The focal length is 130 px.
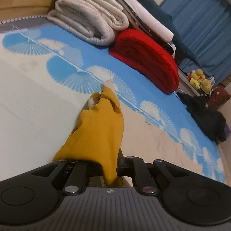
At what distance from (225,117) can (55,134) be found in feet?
6.743

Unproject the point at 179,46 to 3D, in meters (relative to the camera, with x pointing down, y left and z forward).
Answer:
(-0.581, -0.543, 0.896)

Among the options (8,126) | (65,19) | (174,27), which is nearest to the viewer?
(8,126)

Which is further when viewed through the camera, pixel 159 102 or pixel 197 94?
pixel 197 94

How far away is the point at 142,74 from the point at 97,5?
606 millimetres

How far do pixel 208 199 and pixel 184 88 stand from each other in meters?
1.621

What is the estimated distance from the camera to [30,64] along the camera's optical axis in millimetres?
382

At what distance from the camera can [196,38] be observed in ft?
5.030

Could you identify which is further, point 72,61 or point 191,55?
point 191,55

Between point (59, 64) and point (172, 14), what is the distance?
1948 mm

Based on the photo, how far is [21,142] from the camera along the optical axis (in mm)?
227

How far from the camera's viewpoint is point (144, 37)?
765 mm

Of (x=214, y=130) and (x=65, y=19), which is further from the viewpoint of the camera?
(x=214, y=130)

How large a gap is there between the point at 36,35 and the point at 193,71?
1807 millimetres

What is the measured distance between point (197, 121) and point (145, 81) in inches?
25.05

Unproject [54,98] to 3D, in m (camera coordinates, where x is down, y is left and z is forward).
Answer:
(-0.053, 0.182, 0.360)

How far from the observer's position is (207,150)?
0.843 meters

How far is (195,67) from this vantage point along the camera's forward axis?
70.70 inches

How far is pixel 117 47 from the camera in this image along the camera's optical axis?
2.674ft

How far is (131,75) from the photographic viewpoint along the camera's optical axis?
31.93 inches

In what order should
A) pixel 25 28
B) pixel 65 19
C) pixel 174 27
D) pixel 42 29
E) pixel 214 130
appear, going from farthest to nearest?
1. pixel 214 130
2. pixel 174 27
3. pixel 65 19
4. pixel 42 29
5. pixel 25 28

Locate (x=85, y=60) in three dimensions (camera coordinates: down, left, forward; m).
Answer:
(-0.273, 0.149, 0.604)

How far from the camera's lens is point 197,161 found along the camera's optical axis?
63.4 cm
